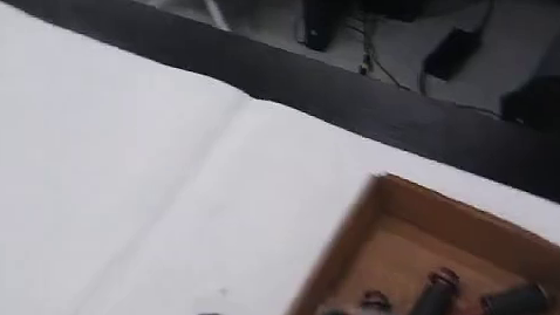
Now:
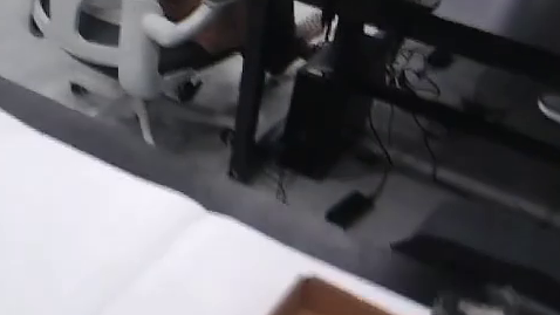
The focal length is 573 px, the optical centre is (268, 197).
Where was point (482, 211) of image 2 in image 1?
out of view
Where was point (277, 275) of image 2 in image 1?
[346, 176]
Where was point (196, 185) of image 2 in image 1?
[237, 66]
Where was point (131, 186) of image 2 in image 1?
[159, 79]
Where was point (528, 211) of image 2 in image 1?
out of view
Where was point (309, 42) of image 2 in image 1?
out of view
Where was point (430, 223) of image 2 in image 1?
[552, 59]
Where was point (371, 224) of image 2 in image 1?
[476, 65]
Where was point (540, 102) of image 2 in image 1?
out of view
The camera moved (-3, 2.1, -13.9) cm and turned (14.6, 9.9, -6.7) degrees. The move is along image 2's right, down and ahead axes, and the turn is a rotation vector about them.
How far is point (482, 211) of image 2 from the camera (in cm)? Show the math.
Same point in image 1: out of view, so can't triangulate
Estimated depth ~ 120.2 cm
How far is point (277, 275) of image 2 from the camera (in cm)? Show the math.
Same point in image 1: (346, 176)
Lens distortion: small
Corrected for the turn = (346, 176) rotated by (-14.6, -9.9, 6.7) degrees = (240, 327)
Disparity in y = 327 - 275 = 52 px
Pixels from centre = 327 - 197 = 130 px
Depth = (focal length * move down - pixels from centre * move ahead) / disparity = (573 * 2.1 - 130 * (-13.9)) / 52 = (1203.3 - (-1807)) / 52 = 3010.3 / 52 = 57.9 cm
